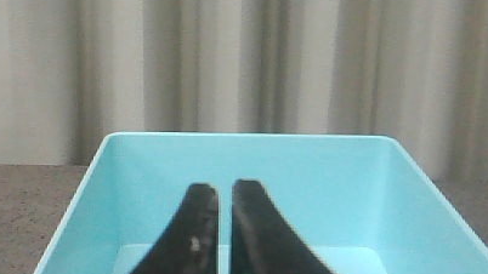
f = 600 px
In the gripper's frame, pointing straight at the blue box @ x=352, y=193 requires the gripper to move down.
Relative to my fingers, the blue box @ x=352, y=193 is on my right.
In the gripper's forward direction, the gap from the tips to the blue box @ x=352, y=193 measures 34 cm.
